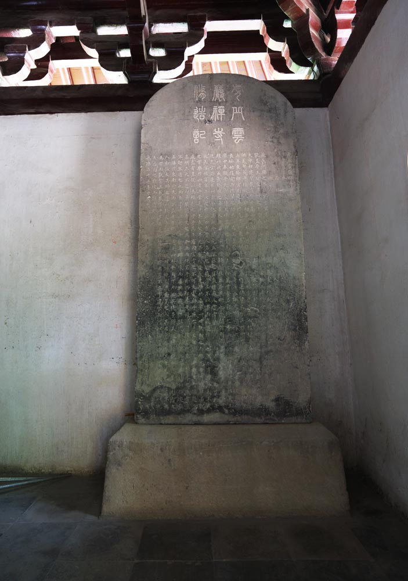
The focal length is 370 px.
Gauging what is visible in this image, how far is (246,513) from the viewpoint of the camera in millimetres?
1781

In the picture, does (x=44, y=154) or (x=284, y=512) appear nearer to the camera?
(x=284, y=512)

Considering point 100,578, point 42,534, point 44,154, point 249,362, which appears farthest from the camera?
point 44,154

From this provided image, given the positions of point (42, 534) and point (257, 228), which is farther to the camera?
point (257, 228)

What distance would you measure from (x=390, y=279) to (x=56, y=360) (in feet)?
6.72

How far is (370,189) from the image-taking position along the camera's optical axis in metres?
2.10

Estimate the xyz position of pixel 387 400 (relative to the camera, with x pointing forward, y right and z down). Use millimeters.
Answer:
(1939, 957, 571)

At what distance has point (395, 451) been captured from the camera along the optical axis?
1839mm

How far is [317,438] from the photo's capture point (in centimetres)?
185

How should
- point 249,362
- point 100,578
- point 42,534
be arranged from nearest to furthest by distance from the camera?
point 100,578, point 42,534, point 249,362

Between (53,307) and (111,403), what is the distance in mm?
743

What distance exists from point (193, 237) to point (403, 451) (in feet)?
5.14

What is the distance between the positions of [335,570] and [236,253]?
61.3 inches

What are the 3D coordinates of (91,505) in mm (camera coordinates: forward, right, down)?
(1908, -575, 1101)

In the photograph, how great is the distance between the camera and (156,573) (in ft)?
4.49

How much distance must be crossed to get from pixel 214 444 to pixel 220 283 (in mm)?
887

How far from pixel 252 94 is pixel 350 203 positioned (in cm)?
98

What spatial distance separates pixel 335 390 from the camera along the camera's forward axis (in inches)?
93.3

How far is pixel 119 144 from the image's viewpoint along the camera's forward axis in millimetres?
2693

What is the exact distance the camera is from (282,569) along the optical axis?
1.38 m

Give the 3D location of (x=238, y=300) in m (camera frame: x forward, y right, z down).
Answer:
(2.19, 0.21, 0.06)

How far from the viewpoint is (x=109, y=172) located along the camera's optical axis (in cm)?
266

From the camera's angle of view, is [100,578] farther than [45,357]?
No
